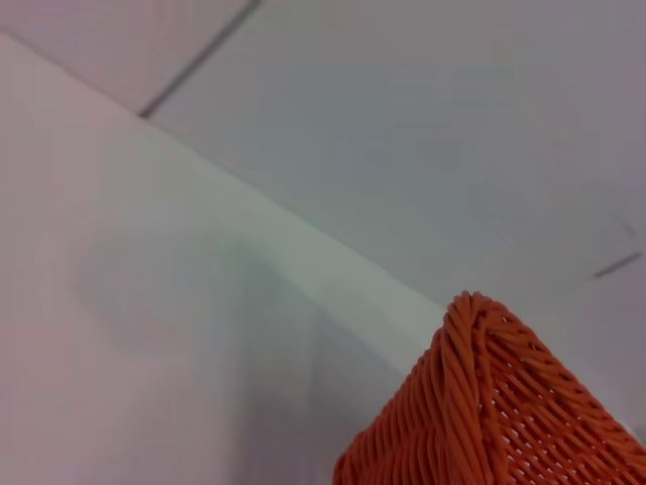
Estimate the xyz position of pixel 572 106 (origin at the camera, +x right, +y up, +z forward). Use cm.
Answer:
(15.4, 8.4, 37.3)

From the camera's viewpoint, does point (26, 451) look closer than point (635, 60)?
Yes

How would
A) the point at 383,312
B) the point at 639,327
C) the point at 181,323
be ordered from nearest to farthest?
the point at 181,323 → the point at 383,312 → the point at 639,327

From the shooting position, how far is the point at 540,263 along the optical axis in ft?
1.689

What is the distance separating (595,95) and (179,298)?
0.879 ft

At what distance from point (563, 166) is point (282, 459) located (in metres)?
0.266

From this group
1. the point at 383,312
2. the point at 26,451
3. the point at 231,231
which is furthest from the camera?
the point at 383,312

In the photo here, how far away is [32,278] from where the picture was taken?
0.868 ft

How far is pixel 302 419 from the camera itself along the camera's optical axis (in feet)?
1.150

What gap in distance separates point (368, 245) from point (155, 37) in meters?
0.231

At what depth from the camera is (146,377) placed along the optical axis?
28.4 cm

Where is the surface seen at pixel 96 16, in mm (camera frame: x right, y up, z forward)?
(-113, 118, 320)

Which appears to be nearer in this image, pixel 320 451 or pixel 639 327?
pixel 320 451

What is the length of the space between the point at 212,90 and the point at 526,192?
0.231m

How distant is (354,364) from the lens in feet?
1.370

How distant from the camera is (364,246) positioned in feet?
1.606

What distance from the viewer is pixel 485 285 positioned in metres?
0.540

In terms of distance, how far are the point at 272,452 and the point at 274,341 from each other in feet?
0.224

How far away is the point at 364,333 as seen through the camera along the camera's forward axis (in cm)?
44.6

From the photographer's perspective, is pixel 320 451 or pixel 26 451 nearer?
pixel 26 451

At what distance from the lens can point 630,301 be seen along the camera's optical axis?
22.32 inches

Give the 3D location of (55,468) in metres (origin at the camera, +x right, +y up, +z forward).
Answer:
(-0.097, -0.083, 0.230)

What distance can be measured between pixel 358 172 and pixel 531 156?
114 mm
